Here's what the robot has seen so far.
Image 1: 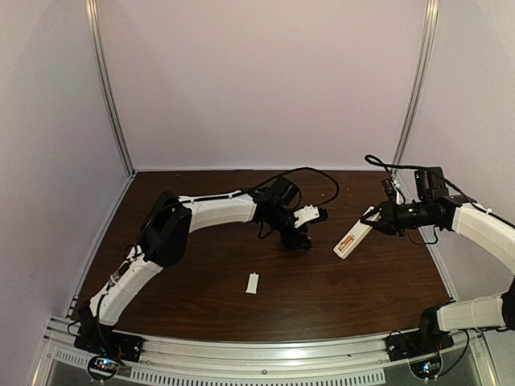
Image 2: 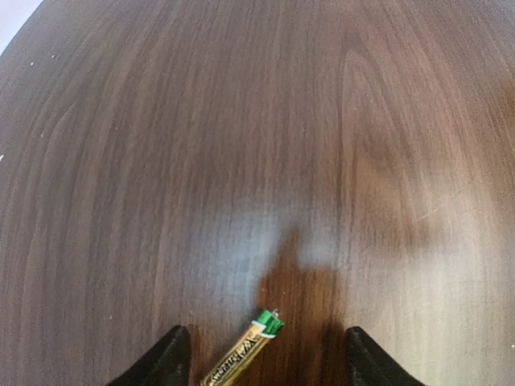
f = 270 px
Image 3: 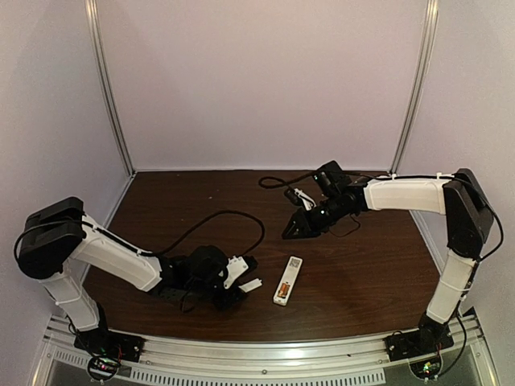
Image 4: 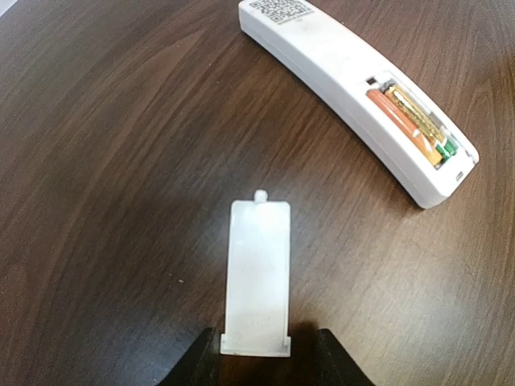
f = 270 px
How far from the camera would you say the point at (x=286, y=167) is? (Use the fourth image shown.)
Measured from the camera, the point at (x=286, y=167) is 117 mm away.
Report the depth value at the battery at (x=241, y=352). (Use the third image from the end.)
From where the picture was taken, the battery at (x=241, y=352) is about 90 mm away.
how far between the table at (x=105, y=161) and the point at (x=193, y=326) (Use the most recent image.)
The actual distance between the table at (x=105, y=161) and the point at (x=193, y=326) is close to 92 mm.
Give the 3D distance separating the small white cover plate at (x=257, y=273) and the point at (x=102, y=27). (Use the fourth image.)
A straight line from the small white cover plate at (x=257, y=273) to the point at (x=102, y=27) would be 219 mm long.
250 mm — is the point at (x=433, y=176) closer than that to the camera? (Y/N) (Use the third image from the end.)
Y
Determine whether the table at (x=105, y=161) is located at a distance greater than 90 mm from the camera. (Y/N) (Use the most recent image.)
Y
